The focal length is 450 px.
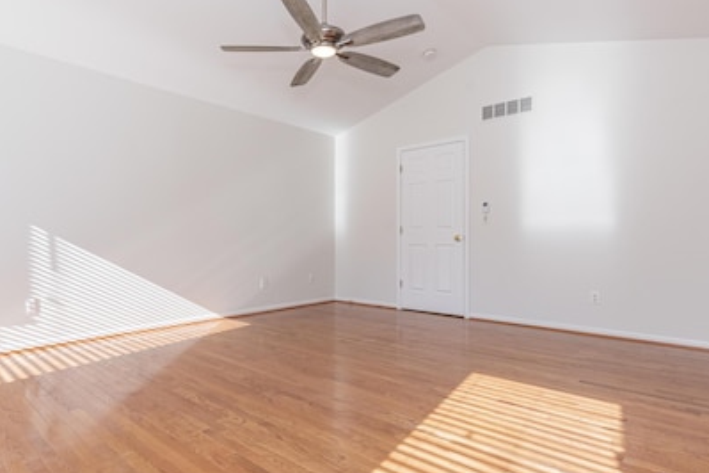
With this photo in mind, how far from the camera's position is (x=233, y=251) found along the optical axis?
5.39 meters

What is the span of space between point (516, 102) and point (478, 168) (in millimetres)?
788

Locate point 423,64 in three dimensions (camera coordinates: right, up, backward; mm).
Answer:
(775, 1969, -5296)

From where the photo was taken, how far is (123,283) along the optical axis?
433 centimetres

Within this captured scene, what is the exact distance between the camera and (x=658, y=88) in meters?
4.26

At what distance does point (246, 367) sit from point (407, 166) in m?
3.62

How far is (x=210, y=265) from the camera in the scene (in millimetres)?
5142

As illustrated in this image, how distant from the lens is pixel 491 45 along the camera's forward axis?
5.15 meters

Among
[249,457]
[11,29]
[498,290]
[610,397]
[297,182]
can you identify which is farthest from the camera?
[297,182]

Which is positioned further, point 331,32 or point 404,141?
point 404,141

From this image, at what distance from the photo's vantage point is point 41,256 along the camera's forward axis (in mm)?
3721

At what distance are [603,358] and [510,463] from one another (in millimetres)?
2171

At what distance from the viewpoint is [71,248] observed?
12.9 ft

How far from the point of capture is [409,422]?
2.40 metres

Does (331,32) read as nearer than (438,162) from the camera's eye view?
Yes

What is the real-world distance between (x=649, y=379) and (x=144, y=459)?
10.6 feet

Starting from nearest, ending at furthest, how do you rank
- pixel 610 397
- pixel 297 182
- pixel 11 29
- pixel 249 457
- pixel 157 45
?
1. pixel 249 457
2. pixel 610 397
3. pixel 11 29
4. pixel 157 45
5. pixel 297 182

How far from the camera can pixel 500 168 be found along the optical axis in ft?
16.9

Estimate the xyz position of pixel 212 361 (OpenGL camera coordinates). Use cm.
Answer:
(-114, -100, -346)

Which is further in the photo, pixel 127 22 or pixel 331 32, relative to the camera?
pixel 127 22

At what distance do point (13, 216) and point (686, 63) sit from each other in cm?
589

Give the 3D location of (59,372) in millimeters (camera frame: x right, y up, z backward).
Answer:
(-2178, -1004, -3110)

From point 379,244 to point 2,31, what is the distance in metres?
4.64
